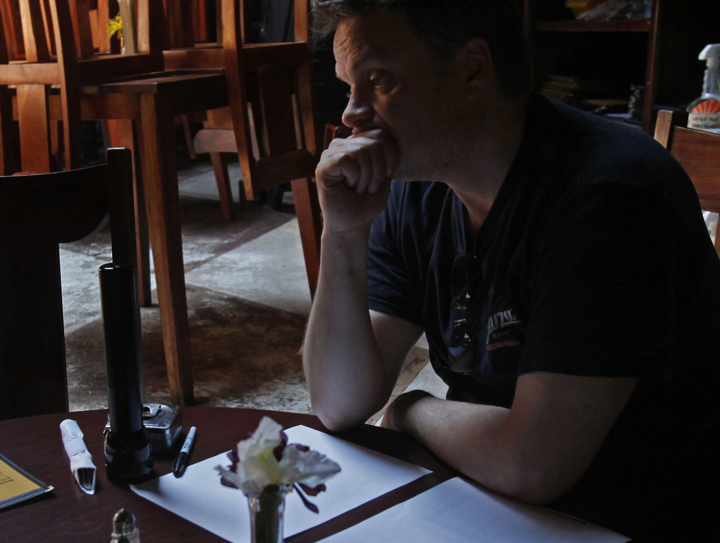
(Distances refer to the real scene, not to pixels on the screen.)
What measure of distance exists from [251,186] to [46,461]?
2057mm

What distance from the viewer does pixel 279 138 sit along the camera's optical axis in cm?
321

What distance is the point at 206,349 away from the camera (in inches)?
126

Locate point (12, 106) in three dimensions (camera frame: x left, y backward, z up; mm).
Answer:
(1227, -3081, 586)

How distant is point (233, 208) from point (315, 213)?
184cm

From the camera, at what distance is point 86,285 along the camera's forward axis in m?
3.95

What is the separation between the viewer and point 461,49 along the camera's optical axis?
3.88 ft

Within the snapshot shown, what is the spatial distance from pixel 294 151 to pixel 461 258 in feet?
6.82

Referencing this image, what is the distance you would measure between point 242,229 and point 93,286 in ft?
3.72

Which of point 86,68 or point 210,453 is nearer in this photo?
point 210,453

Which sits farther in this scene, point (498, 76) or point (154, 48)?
point (154, 48)

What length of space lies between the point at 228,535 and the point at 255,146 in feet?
7.60

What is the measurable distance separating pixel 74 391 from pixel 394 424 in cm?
200

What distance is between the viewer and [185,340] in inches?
107

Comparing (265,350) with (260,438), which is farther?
(265,350)

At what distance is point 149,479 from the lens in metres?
0.96

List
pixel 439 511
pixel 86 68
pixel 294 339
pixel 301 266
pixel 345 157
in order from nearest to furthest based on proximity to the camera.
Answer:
pixel 439 511
pixel 345 157
pixel 86 68
pixel 294 339
pixel 301 266

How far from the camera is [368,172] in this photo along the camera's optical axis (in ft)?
3.93

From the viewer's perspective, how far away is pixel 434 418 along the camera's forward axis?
106 cm

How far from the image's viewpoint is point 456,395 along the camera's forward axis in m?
1.26

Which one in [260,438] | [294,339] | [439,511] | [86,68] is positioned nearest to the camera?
[260,438]

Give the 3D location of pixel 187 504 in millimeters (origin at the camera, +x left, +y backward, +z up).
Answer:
(180, -904, -245)

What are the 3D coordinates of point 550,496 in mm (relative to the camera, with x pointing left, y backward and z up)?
(-197, -935, -235)
